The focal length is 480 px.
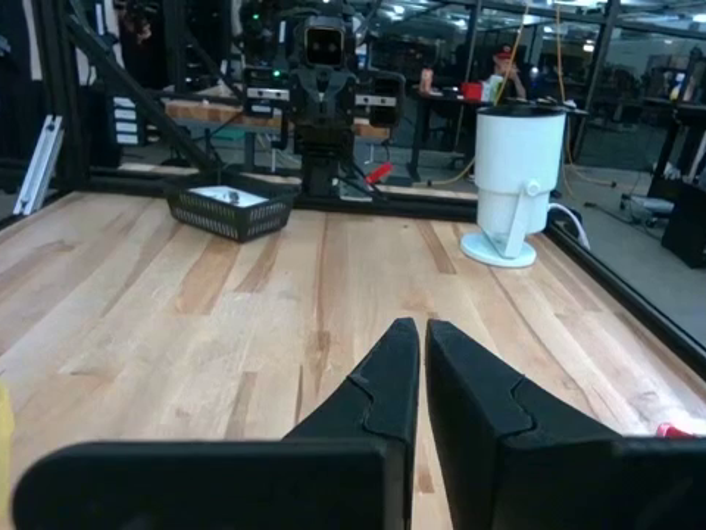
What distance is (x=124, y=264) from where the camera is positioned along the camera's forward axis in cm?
52.9

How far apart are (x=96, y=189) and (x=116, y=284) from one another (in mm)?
321

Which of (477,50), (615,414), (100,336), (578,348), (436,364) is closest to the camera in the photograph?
(436,364)

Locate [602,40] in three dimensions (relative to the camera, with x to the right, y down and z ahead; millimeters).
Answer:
(2411, -2168, 4420)

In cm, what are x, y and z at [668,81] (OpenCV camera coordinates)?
(301.3, -174.8, 432.0)

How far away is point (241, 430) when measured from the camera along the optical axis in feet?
1.056

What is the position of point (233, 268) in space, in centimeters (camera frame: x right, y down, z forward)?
(-13.2, 0.4, 54.3)

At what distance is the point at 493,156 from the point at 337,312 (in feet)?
0.915

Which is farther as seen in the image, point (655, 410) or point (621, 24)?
point (621, 24)

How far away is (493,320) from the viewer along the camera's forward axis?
481 mm

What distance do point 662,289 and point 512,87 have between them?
6.800ft

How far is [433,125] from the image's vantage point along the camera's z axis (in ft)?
13.280

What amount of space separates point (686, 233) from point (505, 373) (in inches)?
148.19

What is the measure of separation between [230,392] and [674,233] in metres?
3.692

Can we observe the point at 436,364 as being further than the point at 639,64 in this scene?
No

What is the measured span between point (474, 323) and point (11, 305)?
0.425 meters

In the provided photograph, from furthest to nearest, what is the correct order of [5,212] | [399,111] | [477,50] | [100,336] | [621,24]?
[621,24], [477,50], [5,212], [399,111], [100,336]

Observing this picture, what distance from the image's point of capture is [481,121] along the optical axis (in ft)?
1.909

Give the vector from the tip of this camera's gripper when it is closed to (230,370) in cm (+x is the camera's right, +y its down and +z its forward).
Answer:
(-11.2, 6.4, 27.1)

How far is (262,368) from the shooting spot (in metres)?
0.384

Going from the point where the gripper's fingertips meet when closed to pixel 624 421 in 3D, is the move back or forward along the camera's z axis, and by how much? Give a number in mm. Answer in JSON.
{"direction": "forward", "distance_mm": 244}

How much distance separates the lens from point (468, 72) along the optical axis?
4.103 meters

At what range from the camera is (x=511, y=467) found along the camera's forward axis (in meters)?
0.057

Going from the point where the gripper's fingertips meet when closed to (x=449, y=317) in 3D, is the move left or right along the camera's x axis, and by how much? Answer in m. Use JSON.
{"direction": "right", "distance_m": 0.080}

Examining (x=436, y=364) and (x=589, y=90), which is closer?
(x=436, y=364)

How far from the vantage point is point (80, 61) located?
699 mm

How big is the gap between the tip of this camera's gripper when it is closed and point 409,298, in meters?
0.405
